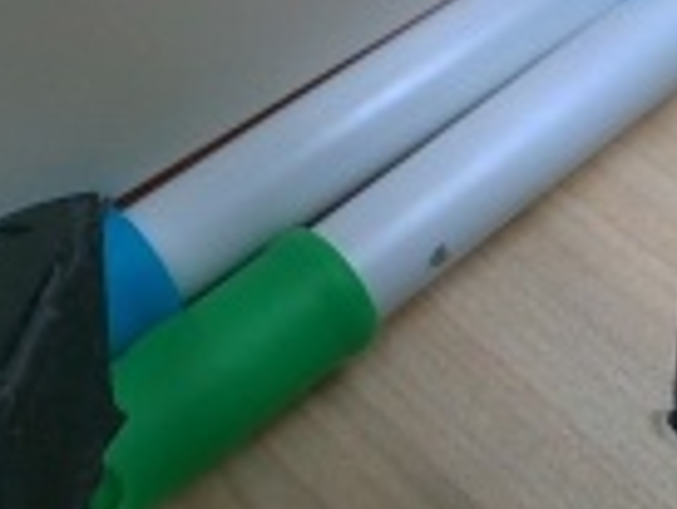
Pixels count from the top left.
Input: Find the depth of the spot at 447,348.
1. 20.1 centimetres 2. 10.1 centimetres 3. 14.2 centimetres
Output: 3
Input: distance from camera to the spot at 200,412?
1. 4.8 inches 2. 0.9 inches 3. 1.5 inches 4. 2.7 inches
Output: 1
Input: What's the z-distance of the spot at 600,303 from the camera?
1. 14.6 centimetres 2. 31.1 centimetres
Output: 1
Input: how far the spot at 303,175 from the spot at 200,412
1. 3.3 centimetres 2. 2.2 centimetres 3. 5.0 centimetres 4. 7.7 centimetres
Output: 1
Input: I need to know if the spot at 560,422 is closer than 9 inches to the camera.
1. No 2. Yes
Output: 2
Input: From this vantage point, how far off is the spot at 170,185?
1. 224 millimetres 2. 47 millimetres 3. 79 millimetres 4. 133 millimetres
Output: 4
